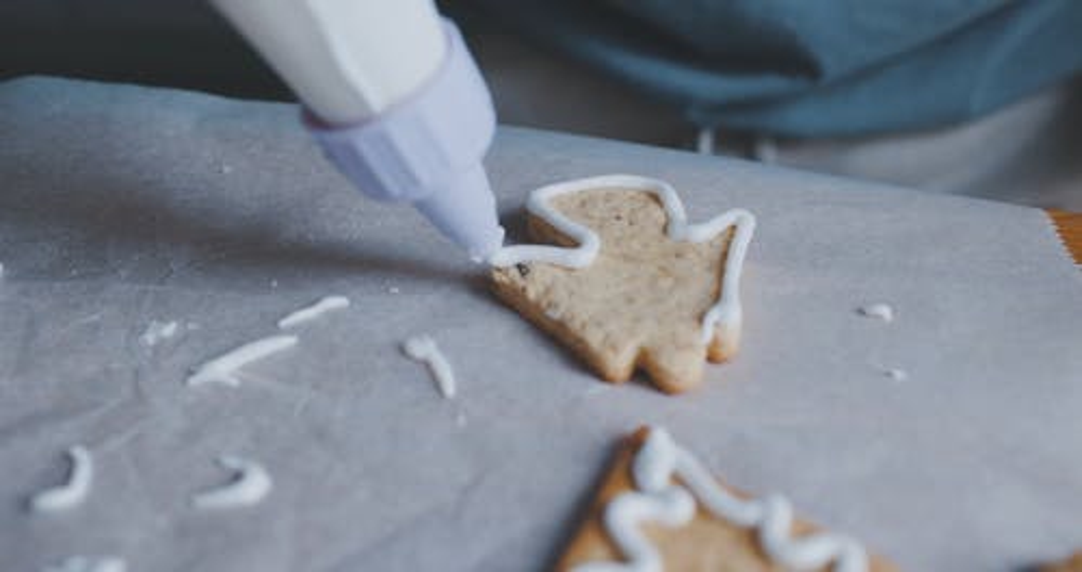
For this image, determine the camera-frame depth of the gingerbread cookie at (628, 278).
41.0 centimeters
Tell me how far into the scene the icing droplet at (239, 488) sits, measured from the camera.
36.0 centimeters
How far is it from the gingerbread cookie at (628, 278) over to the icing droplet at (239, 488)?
10.6 centimeters
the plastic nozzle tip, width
1.4 centimeters
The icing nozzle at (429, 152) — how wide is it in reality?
3.7 centimeters
